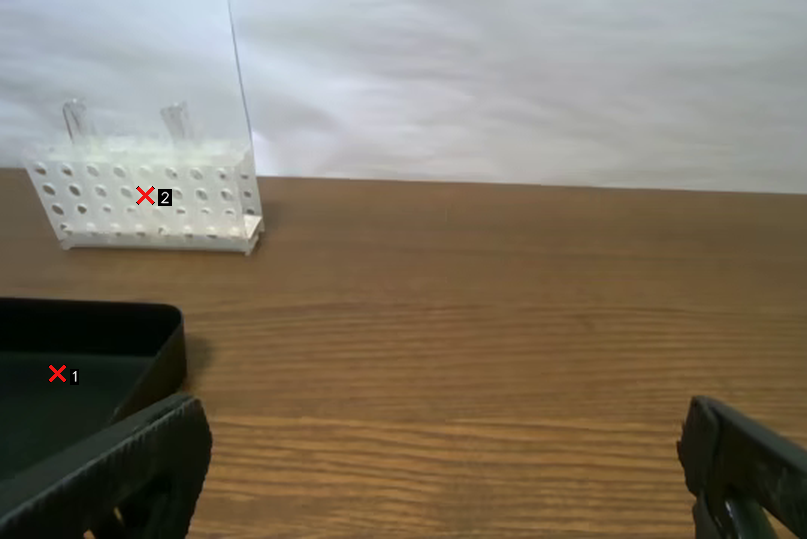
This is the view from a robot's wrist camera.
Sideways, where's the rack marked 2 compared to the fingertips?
left: 27.1 centimeters
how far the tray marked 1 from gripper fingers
34.6 centimeters
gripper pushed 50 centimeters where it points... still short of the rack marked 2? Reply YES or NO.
NO
